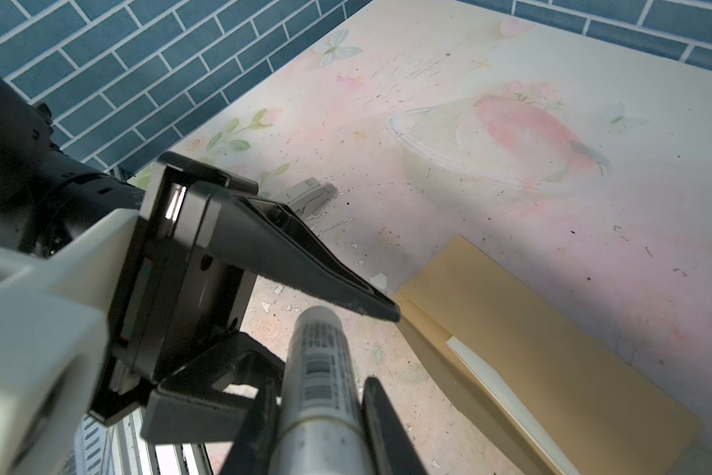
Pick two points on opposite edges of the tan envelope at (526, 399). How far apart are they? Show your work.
Real size ~ 12.6 cm
Edge pixels: (493, 443), (581, 329)
Size in the image = sqrt((581 - 493)**2 + (443 - 329)**2) = 144 px
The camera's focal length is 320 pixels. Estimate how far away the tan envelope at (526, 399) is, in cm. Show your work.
Distance from the camera = focal length * real size / size in the image = 320 * 12.6 / 144 = 28.0 cm
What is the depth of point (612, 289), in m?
0.30
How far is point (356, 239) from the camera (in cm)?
41.1
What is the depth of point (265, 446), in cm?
6.9
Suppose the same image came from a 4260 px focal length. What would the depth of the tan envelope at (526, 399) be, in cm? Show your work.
Distance from the camera = focal length * real size / size in the image = 4260 * 12.6 / 144 = 372.8 cm
